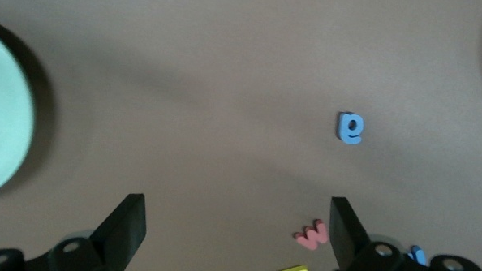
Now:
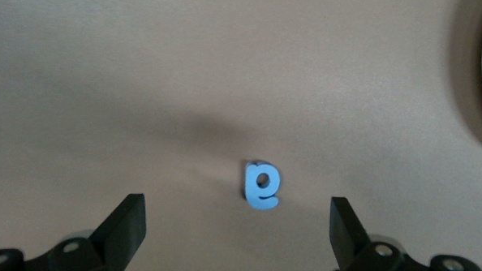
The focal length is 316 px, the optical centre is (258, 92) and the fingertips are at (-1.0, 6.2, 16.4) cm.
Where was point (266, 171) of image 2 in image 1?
[355, 119]
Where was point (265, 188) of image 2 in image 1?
[353, 130]
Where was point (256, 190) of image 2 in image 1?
[347, 131]
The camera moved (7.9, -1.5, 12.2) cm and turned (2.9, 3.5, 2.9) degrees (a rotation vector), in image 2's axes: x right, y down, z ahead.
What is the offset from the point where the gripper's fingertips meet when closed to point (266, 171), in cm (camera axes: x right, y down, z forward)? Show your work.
Match in image 1: (355, 119)
Lens distortion: small
Without the rotation = (355, 119) rotated by (-2.9, -3.5, -2.9) degrees = (336, 130)
Parallax in x = 336 - 266 = 70 px
Pixels from centre = 336 - 258 = 78 px
Depth = (focal length * move right - pixels from centre * move ahead) / parallax = (316 * 7.9 - 78 * 12.2) / 70 = (2496.4 - 951.6) / 70 = 1544.8 / 70 = 22.1 cm
Right of the camera = (x - centre x) * depth / focal length = (266 - 258) * 22.1 / 316 = 0.6 cm
Down from the camera = (y - centre y) * depth / focal length = (171 - 92) * 22.1 / 316 = 5.5 cm
Offset = (right, down, depth) - fingertips = (0.6, 5.5, 22.1) - (-1.0, 6.2, 16.4) = (1.6, -0.7, 5.7) cm
If I closed now, would that point be between the fingertips? no
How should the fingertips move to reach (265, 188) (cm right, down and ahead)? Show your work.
Match in image 1: (353, 130)
Lens distortion: small
Without the rotation = (353, 130) rotated by (-2.9, -3.5, -2.9) degrees = (335, 141)
Parallax in x = 335 - 265 = 70 px
Pixels from centre = 335 - 258 = 77 px
Depth = (focal length * move right - pixels from centre * move ahead) / parallax = (316 * 7.9 - 77 * 12.2) / 70 = (2496.4 - 939.4) / 70 = 1557 / 70 = 22.2 cm
Right of the camera = (x - centre x) * depth / focal length = (265 - 258) * 22.2 / 316 = 0.5 cm
Down from the camera = (y - centre y) * depth / focal length = (188 - 92) * 22.2 / 316 = 6.7 cm
Offset = (right, down, depth) - fingertips = (0.5, 6.7, 22.2) - (-1.0, 6.2, 16.4) = (1.5, 0.5, 5.8) cm
If I closed now, would that point be between the fingertips? no
